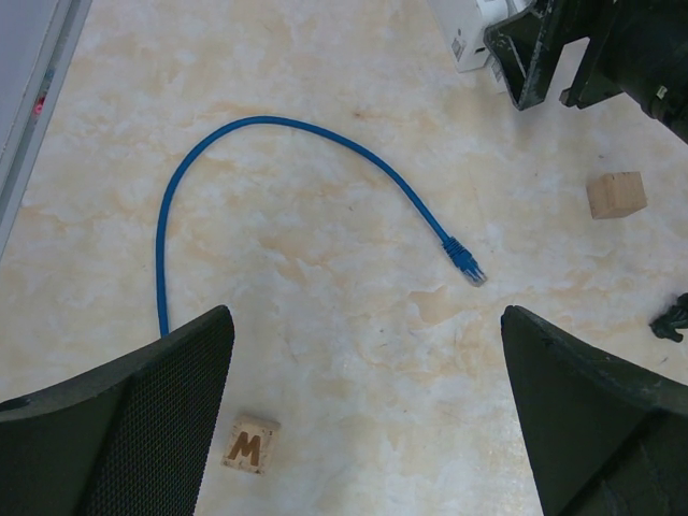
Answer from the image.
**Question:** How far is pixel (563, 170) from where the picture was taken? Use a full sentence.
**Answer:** Seen from the camera, pixel (563, 170) lies at a depth of 387 mm.

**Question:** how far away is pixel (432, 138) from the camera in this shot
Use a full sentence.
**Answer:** In camera coordinates, pixel (432, 138) has a depth of 389 mm.

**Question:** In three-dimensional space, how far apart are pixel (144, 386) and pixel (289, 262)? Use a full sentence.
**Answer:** As the crow flies, pixel (144, 386) to pixel (289, 262) is 270 mm.

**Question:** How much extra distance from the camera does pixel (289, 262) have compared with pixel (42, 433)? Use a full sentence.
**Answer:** The depth gap between pixel (42, 433) and the farther pixel (289, 262) is 297 mm.

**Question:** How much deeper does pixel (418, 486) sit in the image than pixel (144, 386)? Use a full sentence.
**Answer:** With pixel (144, 386) set to zero depth, pixel (418, 486) sits at 237 mm.

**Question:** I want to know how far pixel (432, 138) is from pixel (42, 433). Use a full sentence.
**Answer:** From pixel (432, 138) to pixel (42, 433) it is 367 mm.

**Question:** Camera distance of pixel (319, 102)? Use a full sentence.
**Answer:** Along the camera's viewing axis, pixel (319, 102) is 392 mm out.

